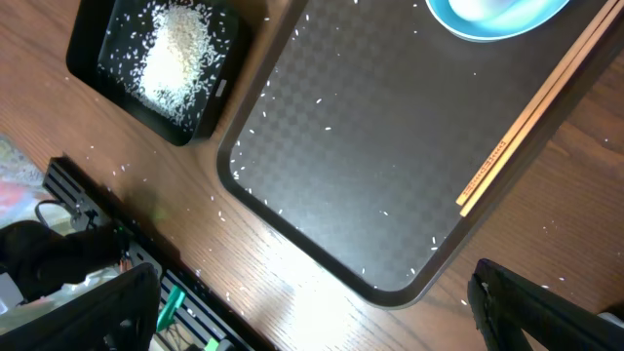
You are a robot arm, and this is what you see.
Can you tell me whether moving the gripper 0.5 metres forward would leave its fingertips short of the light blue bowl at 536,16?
No
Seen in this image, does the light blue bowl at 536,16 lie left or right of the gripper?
Right
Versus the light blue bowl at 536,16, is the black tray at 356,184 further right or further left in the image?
Left
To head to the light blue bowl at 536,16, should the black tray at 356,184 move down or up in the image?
Up
